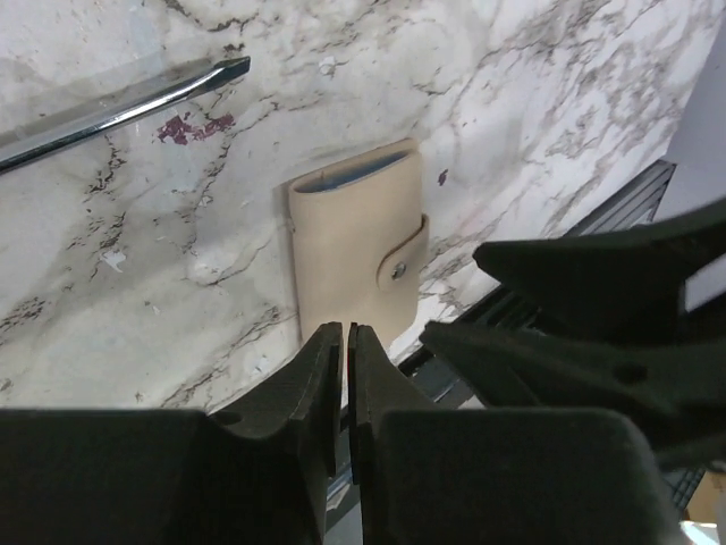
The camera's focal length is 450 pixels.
In this image, the depth of the card holder near (x=354, y=256) is roughly 20.7 cm.
A string stretched from point (x=120, y=223) to point (x=201, y=30) would measure 6.3 cm.
Between point (x=201, y=30) and point (x=258, y=111), the more distant from the lens is point (x=258, y=111).
The card holder near (x=354, y=256) and point (x=227, y=72) are 10.1 cm apart.
Looking through the camera, point (x=331, y=145) is about 18.4 cm away.
